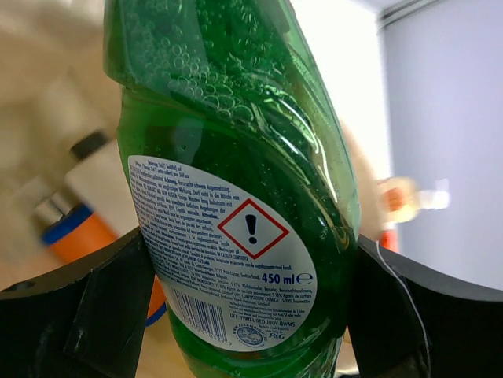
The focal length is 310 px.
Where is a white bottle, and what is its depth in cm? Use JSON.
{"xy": [97, 179], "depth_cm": 26.9}
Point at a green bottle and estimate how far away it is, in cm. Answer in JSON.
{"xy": [234, 157], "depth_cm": 8.3}
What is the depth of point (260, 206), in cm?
8.6
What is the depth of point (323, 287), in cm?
9.6
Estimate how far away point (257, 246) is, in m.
0.091
